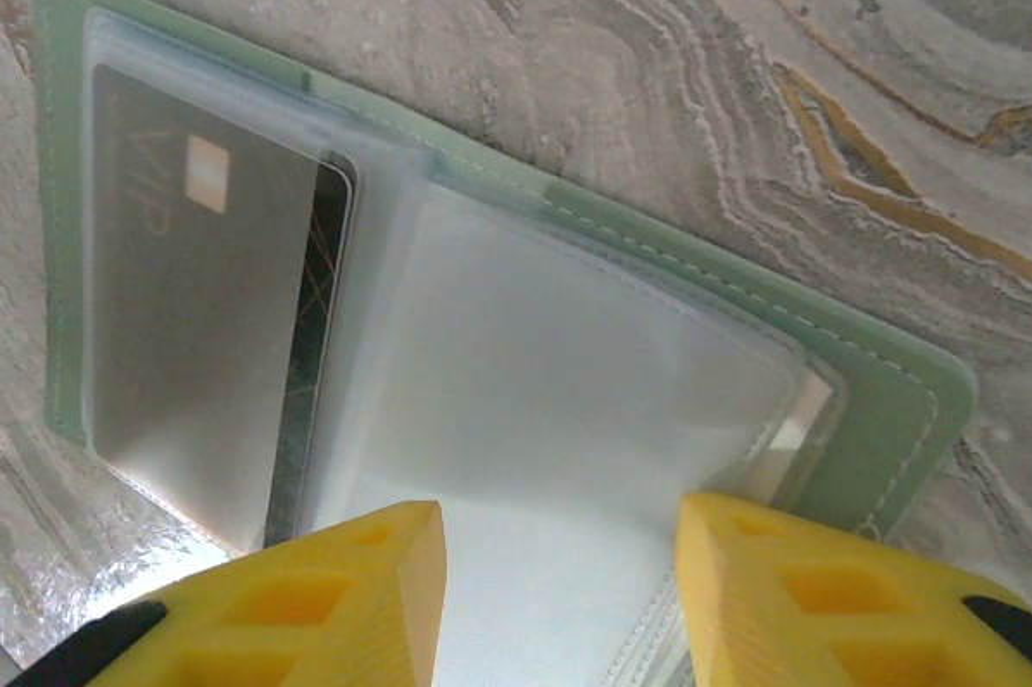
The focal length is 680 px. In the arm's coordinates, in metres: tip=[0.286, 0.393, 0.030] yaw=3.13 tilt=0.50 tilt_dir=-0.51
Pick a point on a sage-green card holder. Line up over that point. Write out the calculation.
Sage-green card holder: pixel (903, 392)
Going straight down, the gripper lands at: (584, 500)
Error right in the picture: about 0.042 m
Error up in the picture: about 0.021 m
Picture right, in the arm's axes = (cos(yaw), sin(yaw)) = (cos(3.13), sin(3.13)) = (-1.000, 0.012)
Picture up, in the arm's axes = (-sin(yaw), cos(yaw)) = (-0.012, -1.000)
Move = error right * picture right + error up * picture up = 0.042 * (-1.000, 0.012) + 0.021 * (-0.012, -1.000) = (-0.042, -0.020) m
New position = tip + move = (0.286, 0.393) + (-0.042, -0.020) = (0.244, 0.373) m
Length of the move = sqrt((-0.042)^2 + (-0.020)^2) = 0.047 m
Already lined up (within 0.02 m)? 0.047 >= 0.02, so no
